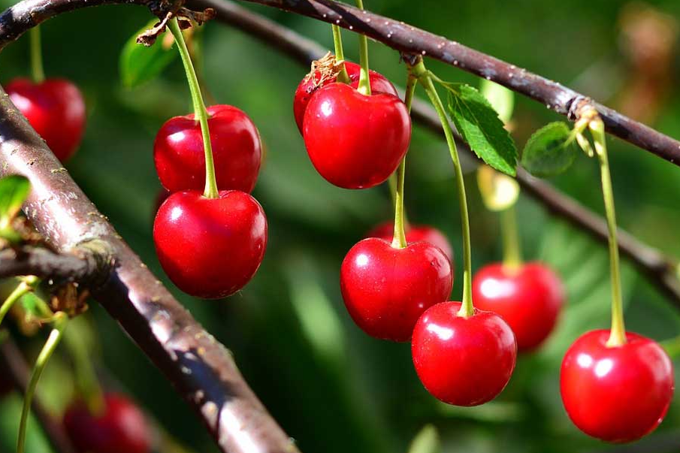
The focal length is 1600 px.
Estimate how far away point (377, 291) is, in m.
0.308
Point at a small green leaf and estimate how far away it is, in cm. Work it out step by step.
Position in the image: (482, 128)
Opposite edges: (450, 84), (514, 173)
Size in the image = sqrt((514 - 450)^2 + (173 - 84)^2) = 110 px
True size ≈ 2.0 cm
Depth = focal length * true size / size in the image = 1600 * 2.0 / 110 = 29.1 cm
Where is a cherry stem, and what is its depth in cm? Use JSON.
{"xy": [22, 437], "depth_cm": 29.6}
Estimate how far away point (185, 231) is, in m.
0.292
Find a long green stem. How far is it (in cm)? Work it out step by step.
Position in the image: (462, 197)
Opposite edges: (419, 61), (470, 315)
Size in the image = sqrt((470 - 419)^2 + (315 - 61)^2) = 259 px
True size ≈ 5.0 cm
Depth = focal length * true size / size in the image = 1600 * 5.0 / 259 = 30.9 cm
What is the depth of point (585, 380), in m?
0.310
